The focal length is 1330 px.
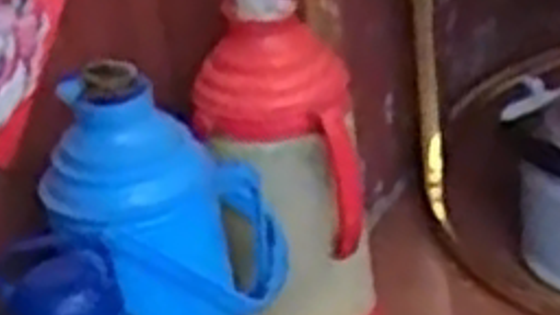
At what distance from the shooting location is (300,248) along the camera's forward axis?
1259 millimetres

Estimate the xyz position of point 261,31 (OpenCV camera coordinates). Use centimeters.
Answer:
(-1.6, -11.1, 118.8)

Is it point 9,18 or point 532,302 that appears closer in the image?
point 9,18

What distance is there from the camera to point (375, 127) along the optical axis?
4.780ft

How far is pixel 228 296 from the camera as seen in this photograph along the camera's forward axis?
1.123 metres

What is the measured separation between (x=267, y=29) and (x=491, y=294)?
1.283 ft

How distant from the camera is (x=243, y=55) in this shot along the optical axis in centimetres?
119.3

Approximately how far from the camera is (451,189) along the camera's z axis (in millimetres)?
1448

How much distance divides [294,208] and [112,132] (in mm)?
231

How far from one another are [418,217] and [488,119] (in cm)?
15.9

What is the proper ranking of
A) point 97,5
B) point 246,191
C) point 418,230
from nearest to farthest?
point 246,191 < point 97,5 < point 418,230

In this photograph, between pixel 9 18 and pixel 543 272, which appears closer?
pixel 9 18

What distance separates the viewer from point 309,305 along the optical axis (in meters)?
1.294

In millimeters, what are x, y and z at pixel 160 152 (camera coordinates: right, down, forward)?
(-97, -4, 1101)

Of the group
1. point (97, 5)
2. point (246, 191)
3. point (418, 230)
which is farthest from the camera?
point (418, 230)

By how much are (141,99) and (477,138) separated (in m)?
0.468

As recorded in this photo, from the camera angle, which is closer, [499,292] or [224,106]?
[224,106]

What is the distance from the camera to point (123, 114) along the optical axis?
106.5 cm

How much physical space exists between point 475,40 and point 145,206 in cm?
74.0

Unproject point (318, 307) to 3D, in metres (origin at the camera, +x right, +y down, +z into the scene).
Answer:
(0.037, 0.146, 1.295)

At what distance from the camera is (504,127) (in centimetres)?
135.0

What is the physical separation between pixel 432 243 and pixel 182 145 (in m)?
0.420

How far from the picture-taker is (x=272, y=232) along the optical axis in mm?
1175
